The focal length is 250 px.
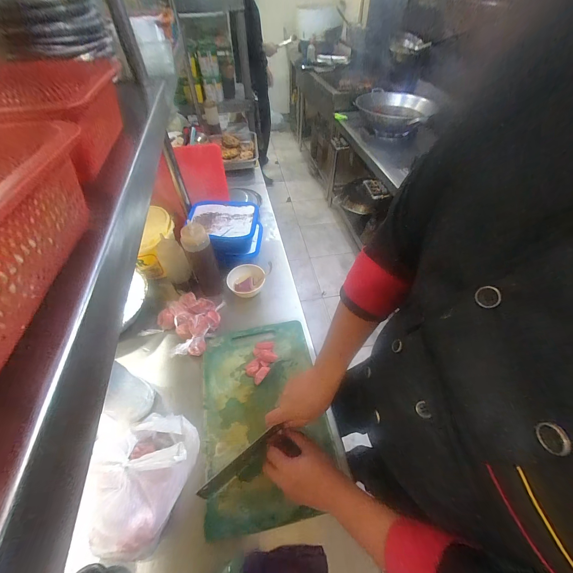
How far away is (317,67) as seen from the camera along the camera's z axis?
218.9 cm

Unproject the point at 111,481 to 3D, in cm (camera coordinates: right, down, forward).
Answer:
(-29.2, 32.6, 42.6)

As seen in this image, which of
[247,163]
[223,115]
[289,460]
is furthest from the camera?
[223,115]

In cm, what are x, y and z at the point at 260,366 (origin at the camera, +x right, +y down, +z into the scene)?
(-6.0, 18.6, 59.4)

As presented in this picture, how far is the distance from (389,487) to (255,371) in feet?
1.07

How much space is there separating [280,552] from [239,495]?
0.345ft

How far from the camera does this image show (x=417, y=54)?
154.3 cm

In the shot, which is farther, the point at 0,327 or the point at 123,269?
the point at 123,269

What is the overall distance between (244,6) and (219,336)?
161.2 centimetres

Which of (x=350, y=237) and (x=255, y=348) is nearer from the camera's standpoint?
(x=255, y=348)

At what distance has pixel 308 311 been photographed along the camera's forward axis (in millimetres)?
1731

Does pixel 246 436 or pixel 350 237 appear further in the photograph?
pixel 350 237

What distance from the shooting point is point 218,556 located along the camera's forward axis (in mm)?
434

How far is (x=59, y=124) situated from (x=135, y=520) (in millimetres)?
527

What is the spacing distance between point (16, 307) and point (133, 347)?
22.49 inches

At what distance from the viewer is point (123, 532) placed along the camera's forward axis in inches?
15.05

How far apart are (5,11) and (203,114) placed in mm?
1366

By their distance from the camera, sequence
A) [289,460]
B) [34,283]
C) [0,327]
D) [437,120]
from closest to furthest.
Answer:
[0,327] → [34,283] → [289,460] → [437,120]

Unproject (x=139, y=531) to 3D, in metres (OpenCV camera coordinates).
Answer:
(-0.224, 0.376, 0.390)

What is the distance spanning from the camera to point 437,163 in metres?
1.39

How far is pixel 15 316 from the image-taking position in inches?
5.97

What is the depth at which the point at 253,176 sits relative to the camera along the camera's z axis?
1.19 metres

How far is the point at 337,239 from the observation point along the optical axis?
213.7cm
